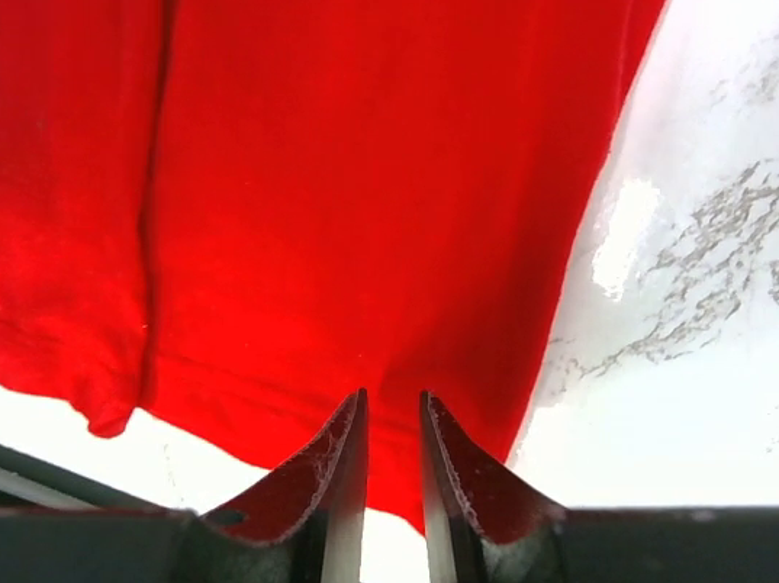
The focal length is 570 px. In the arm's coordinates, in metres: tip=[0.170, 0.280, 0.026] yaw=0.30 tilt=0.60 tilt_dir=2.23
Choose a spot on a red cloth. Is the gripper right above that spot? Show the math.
Red cloth: at (380, 150)
Going straight down, the gripper lands at: (404, 386)
Offset right in the picture ≈ -0.005 m
Offset up in the picture ≈ 0.064 m
Picture right, in the arm's axes = (cos(yaw), sin(yaw)) = (cos(0.30), sin(0.30)) = (0.955, 0.296)
Picture up, in the arm's axes = (-sin(yaw), cos(yaw)) = (-0.296, 0.955)
Move = offset right × picture right + offset up × picture up = -0.005 × (0.955, 0.296) + 0.064 × (-0.296, 0.955) = (-0.024, 0.060) m
Target = tip + move = (0.170, 0.280) + (-0.024, 0.060) = (0.146, 0.340) m
Distance to move = √((-0.024)² + 0.060²) = 0.065 m
Lined up (within 0.02 m)? 0.065 ≥ 0.02, so no
